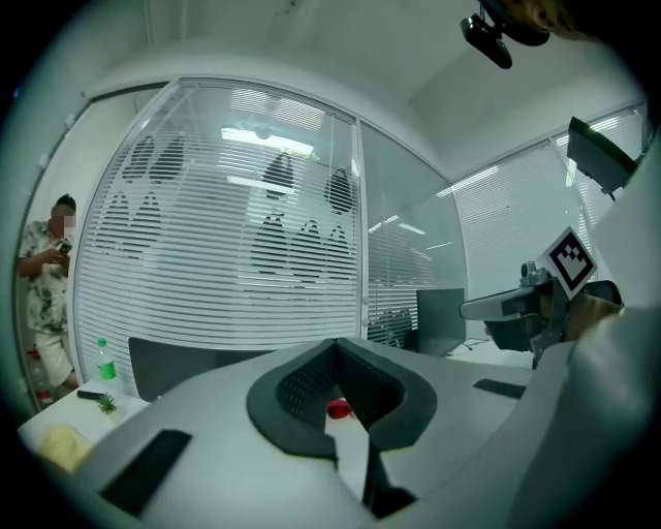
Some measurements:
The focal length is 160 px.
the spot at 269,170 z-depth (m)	0.582
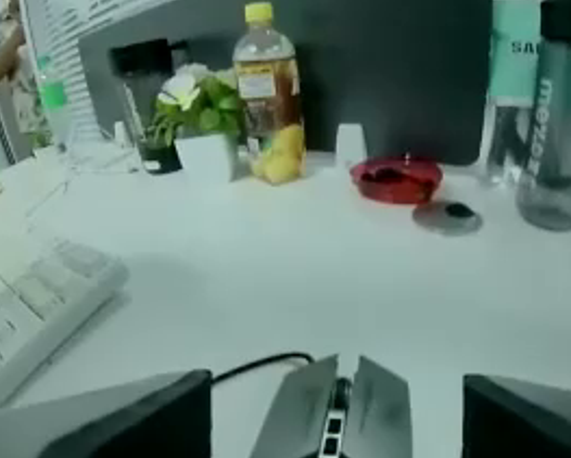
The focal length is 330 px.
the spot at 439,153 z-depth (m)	0.346
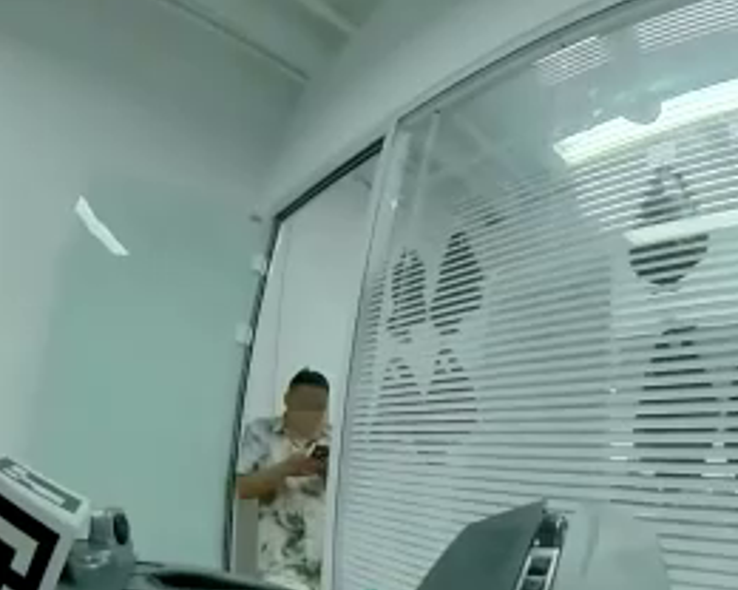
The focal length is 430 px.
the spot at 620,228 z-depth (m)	0.705
